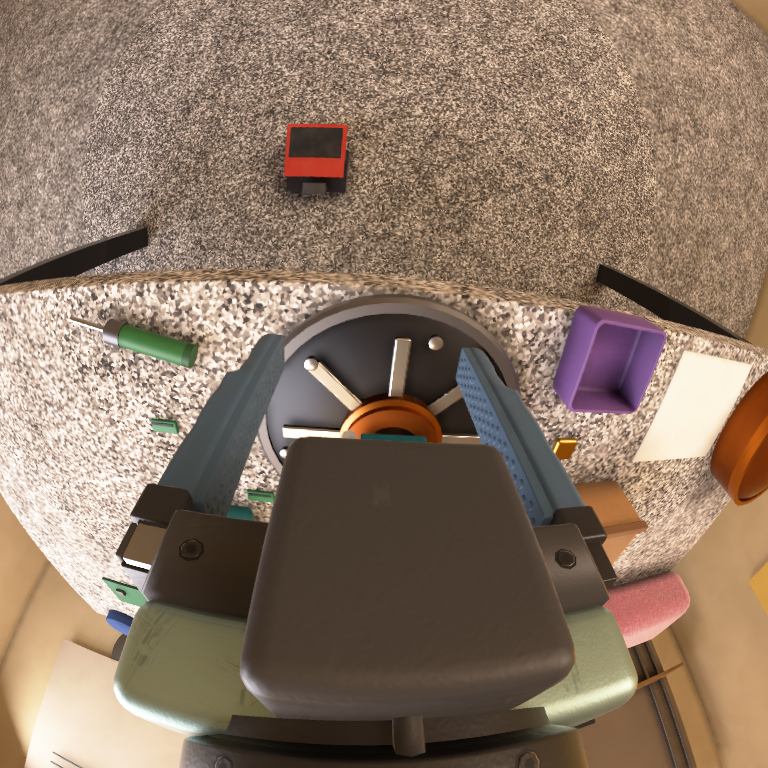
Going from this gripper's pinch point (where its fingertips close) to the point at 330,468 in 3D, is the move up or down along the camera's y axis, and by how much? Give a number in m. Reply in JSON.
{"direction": "down", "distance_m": 0.023}

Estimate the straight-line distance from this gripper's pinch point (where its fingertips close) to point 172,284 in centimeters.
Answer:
24.7

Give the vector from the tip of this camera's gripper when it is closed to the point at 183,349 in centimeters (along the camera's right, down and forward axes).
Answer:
(-18.4, -2.0, 14.4)

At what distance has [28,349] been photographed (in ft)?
1.035

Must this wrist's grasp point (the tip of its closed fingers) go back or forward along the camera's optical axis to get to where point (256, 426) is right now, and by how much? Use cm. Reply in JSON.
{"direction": "back", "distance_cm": 4.6}

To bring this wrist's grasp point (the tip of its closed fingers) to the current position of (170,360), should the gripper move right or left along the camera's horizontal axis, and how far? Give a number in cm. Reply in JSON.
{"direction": "left", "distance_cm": 20.0}

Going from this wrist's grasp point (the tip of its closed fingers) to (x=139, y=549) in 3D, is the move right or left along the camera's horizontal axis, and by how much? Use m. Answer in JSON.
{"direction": "left", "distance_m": 0.044}

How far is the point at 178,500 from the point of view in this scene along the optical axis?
0.070 meters

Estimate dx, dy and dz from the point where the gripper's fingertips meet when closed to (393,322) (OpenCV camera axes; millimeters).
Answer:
(13, -39, 138)

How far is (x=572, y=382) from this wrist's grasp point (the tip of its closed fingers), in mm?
246

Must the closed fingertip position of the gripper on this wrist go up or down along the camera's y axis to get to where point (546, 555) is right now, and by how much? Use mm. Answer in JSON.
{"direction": "down", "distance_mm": 44}

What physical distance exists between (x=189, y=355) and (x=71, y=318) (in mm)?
157

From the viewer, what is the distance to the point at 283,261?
3.310ft

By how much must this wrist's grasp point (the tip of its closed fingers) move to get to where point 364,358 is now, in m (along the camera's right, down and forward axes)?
(-0.012, -0.010, 0.152)

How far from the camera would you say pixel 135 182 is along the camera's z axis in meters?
0.834

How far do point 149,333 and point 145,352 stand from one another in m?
0.019

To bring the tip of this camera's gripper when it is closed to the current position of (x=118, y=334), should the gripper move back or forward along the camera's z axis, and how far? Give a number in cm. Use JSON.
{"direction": "forward", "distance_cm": 12.6}

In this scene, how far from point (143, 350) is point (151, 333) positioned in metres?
0.018

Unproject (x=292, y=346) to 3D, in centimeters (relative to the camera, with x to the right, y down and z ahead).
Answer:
(-8.0, -3.3, 31.4)

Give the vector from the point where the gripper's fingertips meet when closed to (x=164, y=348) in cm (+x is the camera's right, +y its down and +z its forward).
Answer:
(-20.4, -2.1, 13.9)
